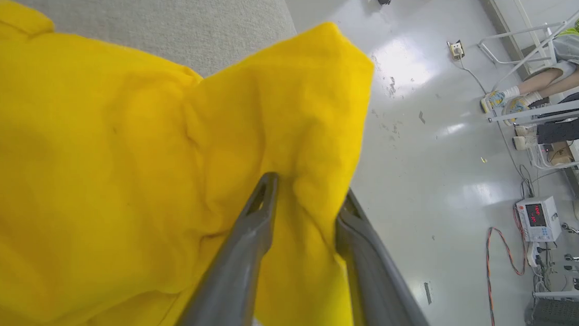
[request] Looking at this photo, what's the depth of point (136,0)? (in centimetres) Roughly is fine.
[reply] 15 centimetres
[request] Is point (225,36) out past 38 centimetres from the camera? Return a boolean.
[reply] False
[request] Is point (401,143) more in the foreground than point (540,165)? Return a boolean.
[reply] True
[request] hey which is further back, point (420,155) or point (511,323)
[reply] Point (511,323)
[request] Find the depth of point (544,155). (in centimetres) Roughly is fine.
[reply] 186 centimetres
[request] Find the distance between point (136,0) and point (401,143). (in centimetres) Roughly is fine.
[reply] 94 centimetres
